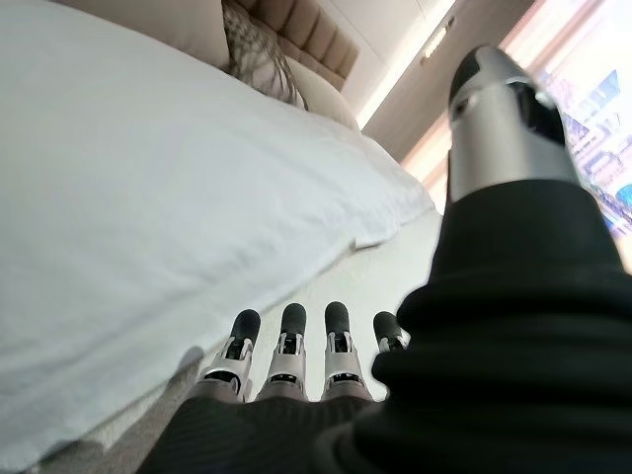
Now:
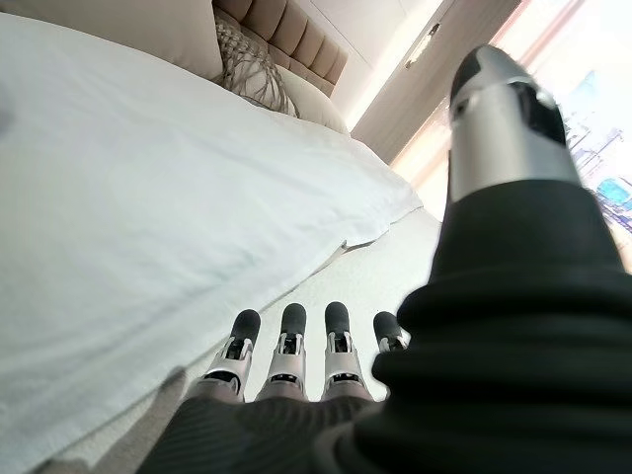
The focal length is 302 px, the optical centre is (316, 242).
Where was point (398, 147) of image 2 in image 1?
[410, 146]
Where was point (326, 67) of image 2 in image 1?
[337, 61]
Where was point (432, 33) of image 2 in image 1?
[448, 27]
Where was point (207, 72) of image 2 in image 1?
[214, 60]
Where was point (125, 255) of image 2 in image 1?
[108, 252]
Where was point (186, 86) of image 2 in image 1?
[188, 72]
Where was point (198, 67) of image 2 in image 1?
[204, 54]
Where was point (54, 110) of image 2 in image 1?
[38, 90]
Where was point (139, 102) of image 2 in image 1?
[135, 85]
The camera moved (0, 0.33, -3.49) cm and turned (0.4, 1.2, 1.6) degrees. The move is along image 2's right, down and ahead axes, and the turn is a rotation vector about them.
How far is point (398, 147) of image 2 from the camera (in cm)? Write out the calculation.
Same point in image 1: (410, 146)
Lens distortion: small
Corrected for the turn = (410, 146) rotated by (-0.4, -1.2, -1.6) degrees = (400, 146)
Parallax in x = 400 - 398 = 2 px, too small to triangulate
Depth by eye ≈ 266.1 cm
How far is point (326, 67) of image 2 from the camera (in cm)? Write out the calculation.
Same point in image 1: (337, 61)
Lens distortion: small
Corrected for the turn = (337, 61) rotated by (-0.4, -1.2, -1.6) degrees = (326, 64)
Parallax in y = 64 - 67 = -3 px, too small to triangulate
Depth by eye ≈ 176.1 cm
